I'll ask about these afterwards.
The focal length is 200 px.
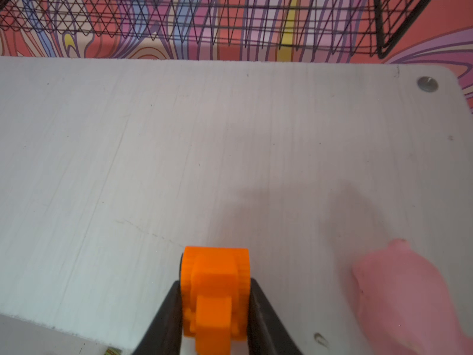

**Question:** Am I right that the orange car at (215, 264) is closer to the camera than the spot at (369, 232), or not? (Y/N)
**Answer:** Y

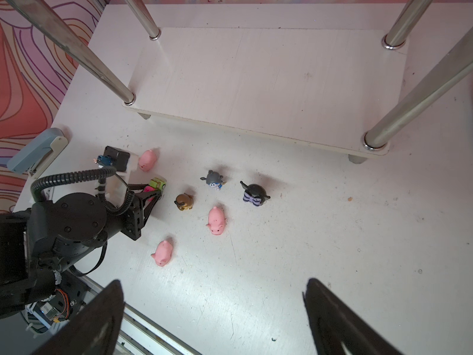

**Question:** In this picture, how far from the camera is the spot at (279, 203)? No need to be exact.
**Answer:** Approx. 386 mm

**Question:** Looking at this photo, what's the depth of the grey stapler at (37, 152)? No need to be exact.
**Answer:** Approx. 465 mm

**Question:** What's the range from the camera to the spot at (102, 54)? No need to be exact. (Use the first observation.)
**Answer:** Approx. 401 mm

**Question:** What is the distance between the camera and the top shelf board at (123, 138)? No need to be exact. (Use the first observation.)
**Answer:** Approx. 149 mm

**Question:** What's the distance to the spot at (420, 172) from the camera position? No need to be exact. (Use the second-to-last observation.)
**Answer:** Approx. 137 mm

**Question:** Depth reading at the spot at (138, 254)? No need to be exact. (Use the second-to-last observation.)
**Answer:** Approx. 115 mm

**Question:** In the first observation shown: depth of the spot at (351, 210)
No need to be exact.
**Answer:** Approx. 127 mm

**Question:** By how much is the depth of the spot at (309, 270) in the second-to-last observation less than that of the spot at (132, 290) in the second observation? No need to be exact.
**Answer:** 279 mm

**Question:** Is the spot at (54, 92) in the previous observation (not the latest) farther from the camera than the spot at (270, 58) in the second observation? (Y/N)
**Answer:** N

